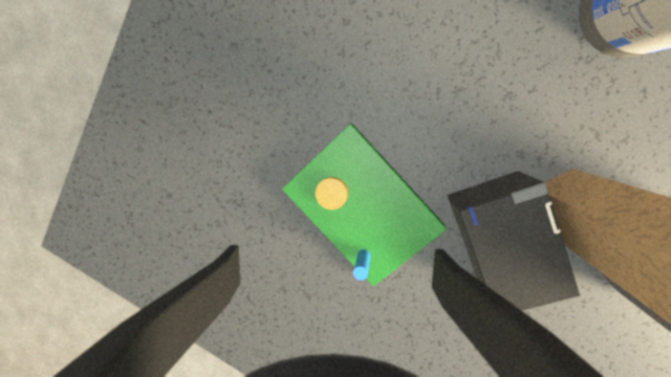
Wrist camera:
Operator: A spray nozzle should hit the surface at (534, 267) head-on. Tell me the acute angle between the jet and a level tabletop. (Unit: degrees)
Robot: about 90°
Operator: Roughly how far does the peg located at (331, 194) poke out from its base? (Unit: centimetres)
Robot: about 0.6cm
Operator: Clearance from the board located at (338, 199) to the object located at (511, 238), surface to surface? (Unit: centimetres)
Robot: about 0.9cm
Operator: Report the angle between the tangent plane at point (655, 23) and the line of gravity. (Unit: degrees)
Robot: about 0°
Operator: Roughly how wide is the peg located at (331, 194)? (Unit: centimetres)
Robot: about 2.2cm
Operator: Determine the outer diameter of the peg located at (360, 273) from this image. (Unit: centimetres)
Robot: about 0.9cm
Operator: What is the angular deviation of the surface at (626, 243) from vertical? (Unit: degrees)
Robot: about 0°
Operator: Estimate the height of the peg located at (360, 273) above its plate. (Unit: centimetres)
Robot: about 3.0cm
